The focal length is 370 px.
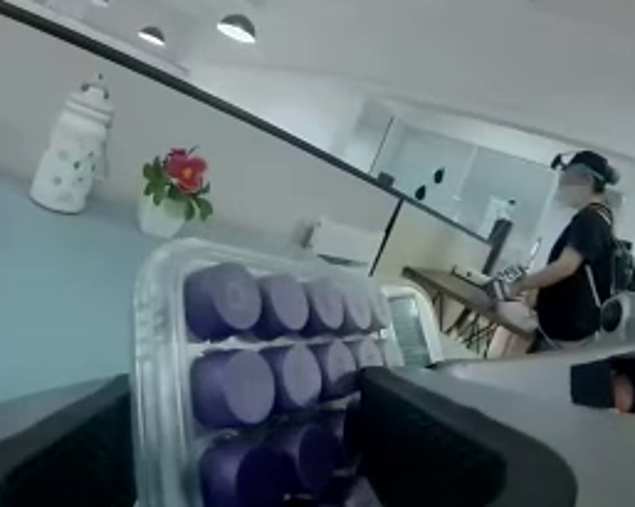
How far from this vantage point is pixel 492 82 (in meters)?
3.392

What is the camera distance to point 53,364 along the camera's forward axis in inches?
8.45

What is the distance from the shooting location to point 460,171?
5115 mm

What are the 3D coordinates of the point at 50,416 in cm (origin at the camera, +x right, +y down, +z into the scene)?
(-5.7, 3.9, 6.8)

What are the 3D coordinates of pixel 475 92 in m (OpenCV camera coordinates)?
(1.648, -1.565, 3.497)

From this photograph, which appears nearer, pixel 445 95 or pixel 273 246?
pixel 273 246

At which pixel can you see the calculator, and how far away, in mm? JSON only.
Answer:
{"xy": [253, 406], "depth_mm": 98}

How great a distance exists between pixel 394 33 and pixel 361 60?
1.670 ft

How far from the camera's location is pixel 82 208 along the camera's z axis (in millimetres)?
461

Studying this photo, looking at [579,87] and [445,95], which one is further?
[445,95]

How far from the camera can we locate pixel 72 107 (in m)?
0.391

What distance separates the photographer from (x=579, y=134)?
2.957 meters

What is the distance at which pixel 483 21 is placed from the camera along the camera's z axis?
3422 mm

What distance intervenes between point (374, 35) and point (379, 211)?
378.5cm

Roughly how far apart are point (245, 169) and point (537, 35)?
150.57 inches

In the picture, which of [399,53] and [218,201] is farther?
[399,53]

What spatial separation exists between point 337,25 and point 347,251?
14.490 feet

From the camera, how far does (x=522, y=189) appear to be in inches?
183.14
